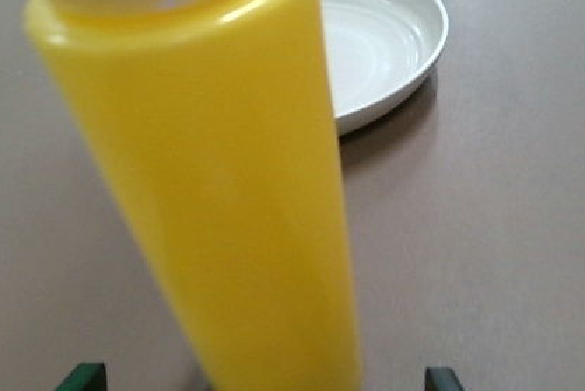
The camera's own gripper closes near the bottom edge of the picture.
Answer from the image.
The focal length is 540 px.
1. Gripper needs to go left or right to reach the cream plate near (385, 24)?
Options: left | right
right
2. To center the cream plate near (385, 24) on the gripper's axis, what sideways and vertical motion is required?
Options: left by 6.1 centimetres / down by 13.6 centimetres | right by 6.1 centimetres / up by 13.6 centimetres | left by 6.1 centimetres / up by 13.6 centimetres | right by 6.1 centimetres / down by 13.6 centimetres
right by 6.1 centimetres / up by 13.6 centimetres
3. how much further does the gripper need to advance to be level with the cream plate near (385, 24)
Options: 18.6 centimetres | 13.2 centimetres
18.6 centimetres
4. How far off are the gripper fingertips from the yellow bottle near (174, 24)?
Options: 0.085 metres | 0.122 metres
0.122 metres
